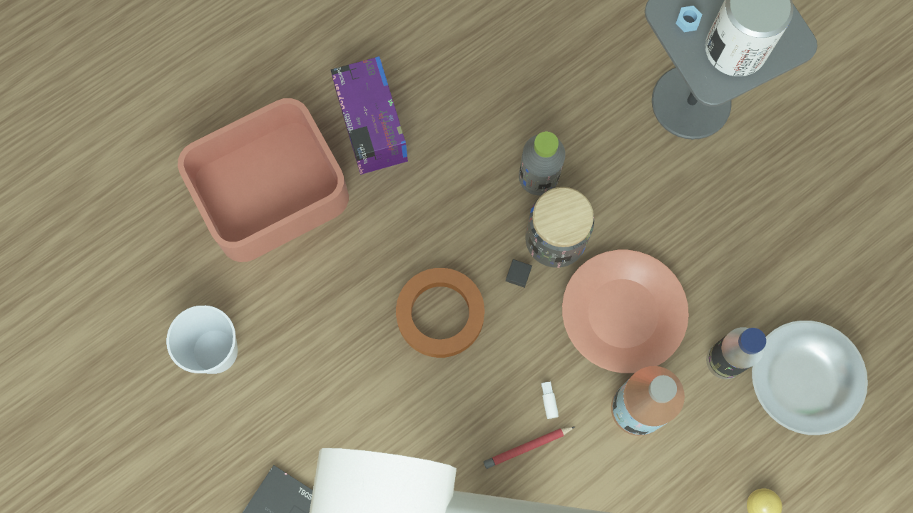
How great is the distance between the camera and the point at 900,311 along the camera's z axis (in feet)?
4.84

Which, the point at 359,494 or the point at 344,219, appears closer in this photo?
the point at 359,494

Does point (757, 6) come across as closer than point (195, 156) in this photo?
Yes

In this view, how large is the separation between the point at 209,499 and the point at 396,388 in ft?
0.90

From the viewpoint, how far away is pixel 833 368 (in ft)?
4.75

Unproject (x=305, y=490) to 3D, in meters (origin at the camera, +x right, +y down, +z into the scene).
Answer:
(-0.189, 0.294, 1.398)

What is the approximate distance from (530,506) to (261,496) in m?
0.69

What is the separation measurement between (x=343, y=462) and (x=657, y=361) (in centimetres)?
77.7

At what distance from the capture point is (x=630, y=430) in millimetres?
1404

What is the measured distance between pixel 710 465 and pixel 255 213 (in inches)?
26.87

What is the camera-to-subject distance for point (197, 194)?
4.716 feet

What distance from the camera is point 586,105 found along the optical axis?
154.9cm

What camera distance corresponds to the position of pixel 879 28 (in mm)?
1581

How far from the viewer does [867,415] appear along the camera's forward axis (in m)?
1.44

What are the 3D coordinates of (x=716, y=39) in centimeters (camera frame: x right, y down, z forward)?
(29.6, -24.7, 126.8)

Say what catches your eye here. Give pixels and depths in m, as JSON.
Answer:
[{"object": "pen", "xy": [526, 447], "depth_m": 1.415}]

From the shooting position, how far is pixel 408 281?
4.781 feet

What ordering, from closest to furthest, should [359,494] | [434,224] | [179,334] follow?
1. [359,494]
2. [179,334]
3. [434,224]
